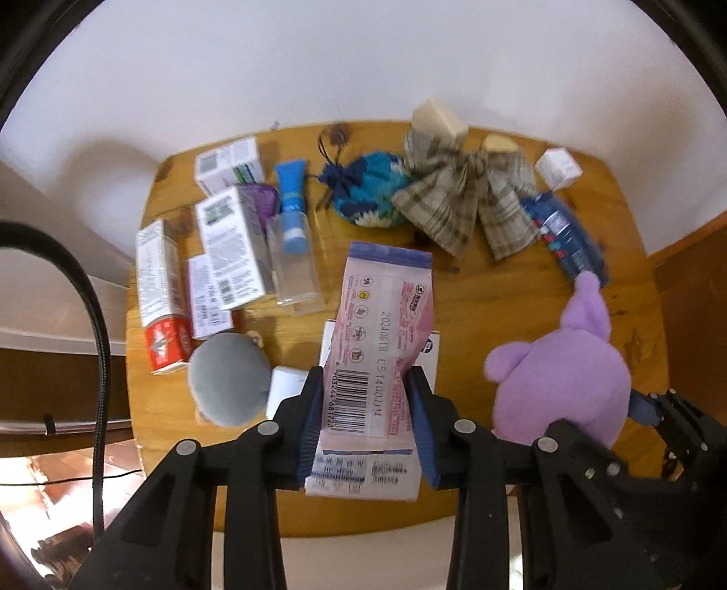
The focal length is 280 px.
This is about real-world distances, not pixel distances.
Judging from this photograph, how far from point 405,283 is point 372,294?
1.5 cm

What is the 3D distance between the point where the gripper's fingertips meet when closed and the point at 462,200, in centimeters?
19.6

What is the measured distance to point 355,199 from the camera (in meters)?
0.223

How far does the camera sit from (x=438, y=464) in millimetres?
64

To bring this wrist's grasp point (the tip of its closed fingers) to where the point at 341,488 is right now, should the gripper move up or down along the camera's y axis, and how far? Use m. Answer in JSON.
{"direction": "down", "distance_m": 0.092}

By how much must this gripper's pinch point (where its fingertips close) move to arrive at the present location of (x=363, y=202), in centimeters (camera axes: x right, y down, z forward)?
(0.1, -11.9, 9.2)

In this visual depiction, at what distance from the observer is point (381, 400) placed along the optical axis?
0.103m

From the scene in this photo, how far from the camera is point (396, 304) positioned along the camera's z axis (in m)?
0.119

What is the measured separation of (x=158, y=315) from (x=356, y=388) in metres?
0.201

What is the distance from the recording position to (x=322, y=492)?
0.163 meters

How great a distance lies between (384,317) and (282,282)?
4.52 inches

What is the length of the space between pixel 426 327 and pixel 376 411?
41mm

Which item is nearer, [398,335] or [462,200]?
[398,335]

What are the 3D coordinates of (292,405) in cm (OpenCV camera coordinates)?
(-2.3, 3.4, 8.8)

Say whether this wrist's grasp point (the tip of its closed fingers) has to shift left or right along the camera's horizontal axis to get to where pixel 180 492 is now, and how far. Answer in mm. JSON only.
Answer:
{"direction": "left", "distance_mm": 44}

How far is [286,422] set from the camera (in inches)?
3.15

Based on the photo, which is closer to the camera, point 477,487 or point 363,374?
point 477,487

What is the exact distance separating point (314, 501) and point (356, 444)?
149mm

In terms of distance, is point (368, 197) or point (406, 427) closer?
point (406, 427)

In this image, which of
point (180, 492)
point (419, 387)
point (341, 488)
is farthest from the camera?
point (341, 488)

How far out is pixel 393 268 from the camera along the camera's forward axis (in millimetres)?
126

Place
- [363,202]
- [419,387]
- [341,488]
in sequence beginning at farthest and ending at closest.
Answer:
1. [363,202]
2. [341,488]
3. [419,387]

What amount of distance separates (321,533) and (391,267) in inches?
9.22

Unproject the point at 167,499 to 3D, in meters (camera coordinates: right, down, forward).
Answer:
(-0.049, 0.049, 0.044)

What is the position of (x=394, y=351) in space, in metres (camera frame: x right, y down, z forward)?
(0.013, 0.019, 0.111)

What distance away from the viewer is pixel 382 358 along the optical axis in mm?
110

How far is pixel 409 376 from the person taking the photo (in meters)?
0.107
